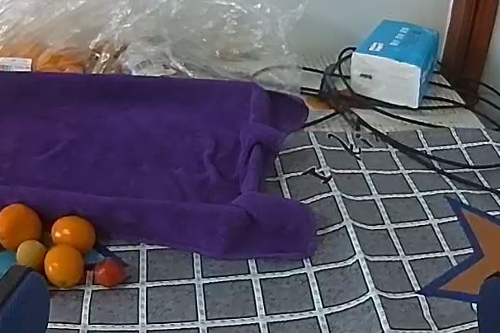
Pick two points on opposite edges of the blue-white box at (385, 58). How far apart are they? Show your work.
Physical size ≈ 9.5 cm
Edges: (355, 50), (432, 72)
Apparent size = √((432 − 355)² + (72 − 50)²) = 80 px
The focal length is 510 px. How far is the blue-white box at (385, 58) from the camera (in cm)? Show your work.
Distance from the camera = focal length × physical size ÷ apparent size = 510 × 9.5 ÷ 80 = 60.6 cm
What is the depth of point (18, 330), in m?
0.090
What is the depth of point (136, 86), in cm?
55.5
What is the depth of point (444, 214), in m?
0.439
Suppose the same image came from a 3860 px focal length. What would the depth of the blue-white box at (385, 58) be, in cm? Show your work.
Distance from the camera = focal length × physical size ÷ apparent size = 3860 × 9.5 ÷ 80 = 458.4 cm
